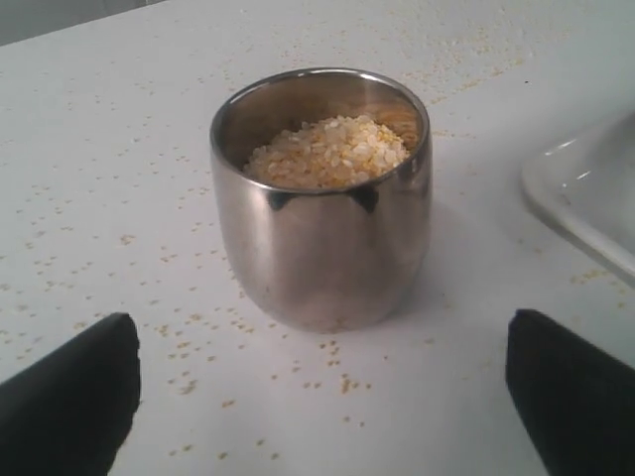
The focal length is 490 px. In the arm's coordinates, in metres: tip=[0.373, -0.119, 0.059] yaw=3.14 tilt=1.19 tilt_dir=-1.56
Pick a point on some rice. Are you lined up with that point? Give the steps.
Rice: pixel (340, 151)
Where the gripper would land if lowered straight down: (327, 438)
Error right in the picture ≈ 0.008 m
Error up in the picture ≈ 0.078 m
Picture right, in the arm's axes = (cos(yaw), sin(yaw)) = (cos(3.14), sin(3.14)) = (-1.000, 0.002)
Picture up, in the arm's axes = (-sin(yaw), cos(yaw)) = (-0.002, -1.000)
Move = error right × picture right + error up × picture up = 0.008 × (-1.000, 0.002) + 0.078 × (-0.002, -1.000) = (-0.008, -0.078) m
Goal = tip + move = (0.373, -0.119) + (-0.008, -0.078) = (0.365, -0.197) m
Length of the move = √((-0.008)² + (-0.078)²) = 0.078 m
Lined up (within 0.02 m)? 0.078 ≥ 0.02, so no
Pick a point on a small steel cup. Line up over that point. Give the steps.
Small steel cup: pixel (327, 260)
Where the gripper would land if lowered straight down: (327, 438)
Error right in the picture ≈ 0.002 m
Error up in the picture ≈ 0.032 m
Picture right, in the arm's axes = (cos(yaw), sin(yaw)) = (cos(3.14), sin(3.14)) = (-1.000, 0.002)
Picture up, in the arm's axes = (-sin(yaw), cos(yaw)) = (-0.002, -1.000)
Move = error right × picture right + error up × picture up = 0.002 × (-1.000, 0.002) + 0.032 × (-0.002, -1.000) = (-0.002, -0.032) m
Goal = tip + move = (0.373, -0.119) + (-0.002, -0.032) = (0.371, -0.151) m
Length of the move = √((-0.002)² + (-0.032)²) = 0.032 m
Lined up before moving (within 0.02 m)? 0.032 ≥ 0.02, so no
